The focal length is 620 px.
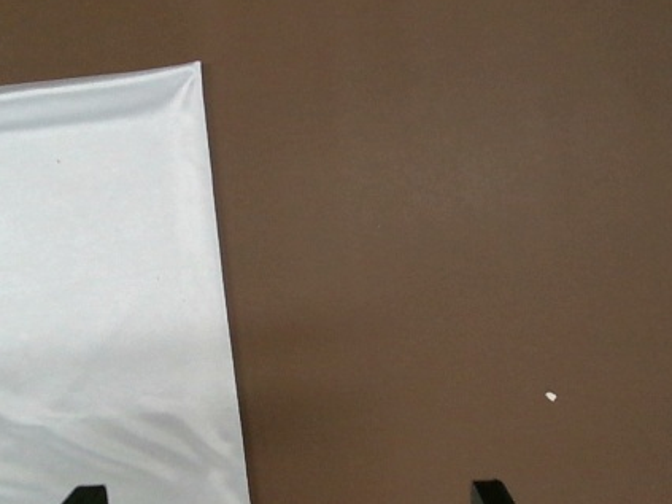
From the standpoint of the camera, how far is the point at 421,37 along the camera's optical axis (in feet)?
1.939

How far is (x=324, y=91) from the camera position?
0.593 m

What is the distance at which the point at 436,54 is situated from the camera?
0.591 meters

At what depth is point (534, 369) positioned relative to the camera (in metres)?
0.591

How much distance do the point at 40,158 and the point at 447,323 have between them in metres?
0.427

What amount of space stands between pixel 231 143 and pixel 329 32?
0.466 ft

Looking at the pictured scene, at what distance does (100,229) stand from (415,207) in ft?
1.005

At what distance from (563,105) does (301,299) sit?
0.311 meters

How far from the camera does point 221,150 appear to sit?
59.6 cm

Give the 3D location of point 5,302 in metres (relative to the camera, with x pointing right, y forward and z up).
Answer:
(-0.326, 0.600, -0.050)

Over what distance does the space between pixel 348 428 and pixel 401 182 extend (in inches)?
9.61

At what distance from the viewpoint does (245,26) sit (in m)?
0.595

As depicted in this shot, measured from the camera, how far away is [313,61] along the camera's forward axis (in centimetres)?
59.3

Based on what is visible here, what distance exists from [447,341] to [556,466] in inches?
6.43

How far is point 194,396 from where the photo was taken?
0.597 meters

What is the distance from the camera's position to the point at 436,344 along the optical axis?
593 mm

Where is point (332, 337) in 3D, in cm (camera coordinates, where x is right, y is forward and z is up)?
(-0.3, 59.5, -8.3)

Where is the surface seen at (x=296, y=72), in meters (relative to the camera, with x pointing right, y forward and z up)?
(-0.038, 0.594, 0.172)
